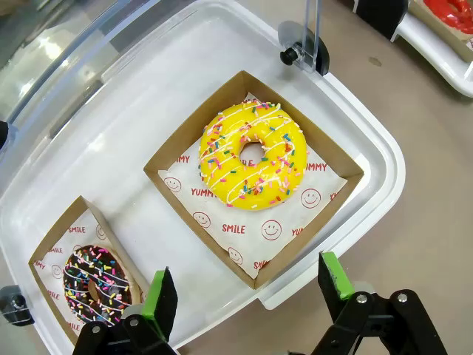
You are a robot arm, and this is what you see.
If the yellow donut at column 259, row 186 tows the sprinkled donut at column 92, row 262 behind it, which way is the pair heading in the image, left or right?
right
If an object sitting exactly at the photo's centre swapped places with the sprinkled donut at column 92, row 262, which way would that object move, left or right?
left
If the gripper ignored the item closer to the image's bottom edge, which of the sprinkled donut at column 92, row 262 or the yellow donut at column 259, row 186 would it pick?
the yellow donut
